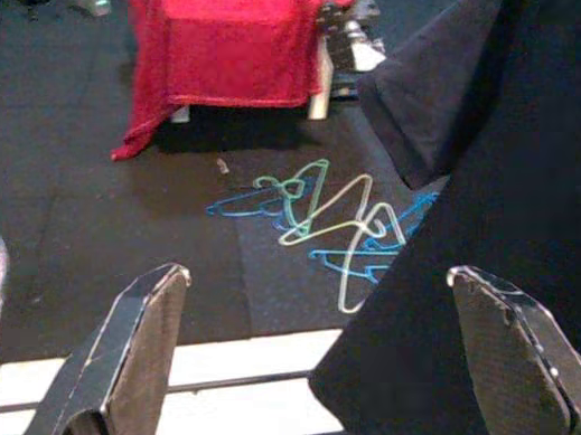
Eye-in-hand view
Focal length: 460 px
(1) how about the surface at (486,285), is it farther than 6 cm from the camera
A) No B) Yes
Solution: B)
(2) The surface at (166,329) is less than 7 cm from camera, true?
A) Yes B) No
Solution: B)
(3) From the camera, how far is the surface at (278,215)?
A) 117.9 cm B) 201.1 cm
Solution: A)
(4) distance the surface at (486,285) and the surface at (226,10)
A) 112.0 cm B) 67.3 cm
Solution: A)
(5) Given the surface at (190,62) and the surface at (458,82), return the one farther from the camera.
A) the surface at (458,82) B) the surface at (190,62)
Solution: B)
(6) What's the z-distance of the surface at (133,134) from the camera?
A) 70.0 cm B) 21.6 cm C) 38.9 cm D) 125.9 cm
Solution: D)
